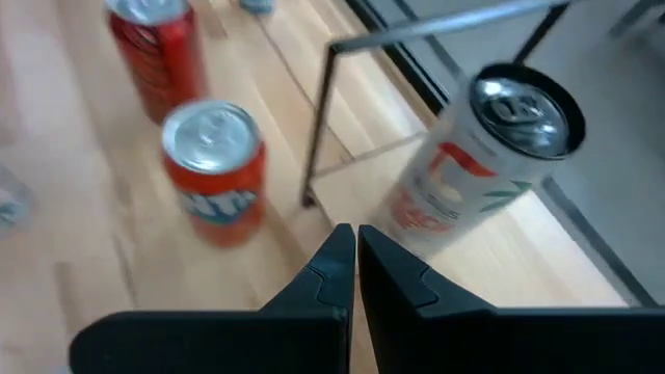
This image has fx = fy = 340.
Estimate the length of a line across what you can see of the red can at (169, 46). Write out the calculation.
Real span ≈ 6.0 cm
Edge pixels: (127, 64), (196, 36)
Span in pixels = √((196 − 127)² + (64 − 36)²) = 74 px
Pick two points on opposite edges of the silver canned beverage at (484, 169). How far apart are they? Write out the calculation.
Real span ≈ 5.0 cm
Edge pixels: (438, 123), (514, 198)
Span in pixels = √((514 − 438)² + (198 − 123)²) = 107 px
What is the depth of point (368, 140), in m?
0.377
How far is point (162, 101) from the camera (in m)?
0.300
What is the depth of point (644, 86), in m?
1.983
